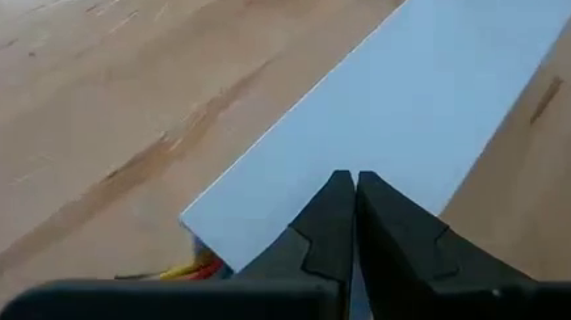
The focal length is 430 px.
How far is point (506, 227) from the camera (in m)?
0.18
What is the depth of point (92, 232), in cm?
14.2
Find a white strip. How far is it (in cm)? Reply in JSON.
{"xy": [399, 117], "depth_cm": 12.0}
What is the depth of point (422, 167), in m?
0.11
